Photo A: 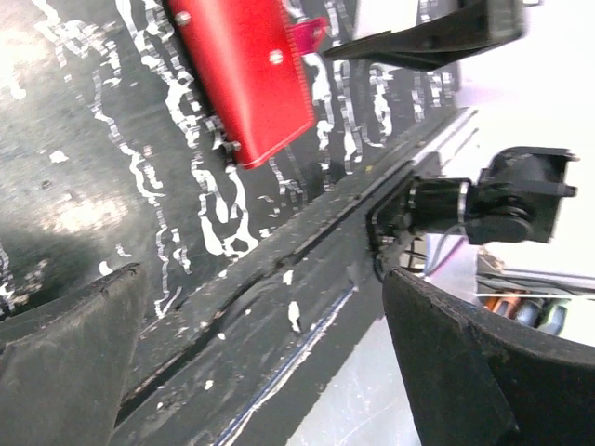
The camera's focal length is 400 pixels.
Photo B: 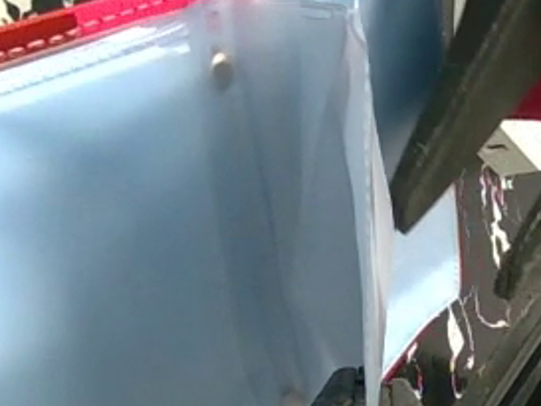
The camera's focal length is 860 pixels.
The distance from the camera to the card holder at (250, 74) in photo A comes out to 9.2 inches.
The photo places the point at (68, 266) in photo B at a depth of 5.0 inches.
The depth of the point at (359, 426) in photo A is 15.8 inches.
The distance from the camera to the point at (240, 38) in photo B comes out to 5.8 inches.
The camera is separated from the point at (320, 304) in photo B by 6.2 inches.
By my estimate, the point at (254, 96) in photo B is 5.9 inches from the camera.
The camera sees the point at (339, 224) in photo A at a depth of 14.5 inches.
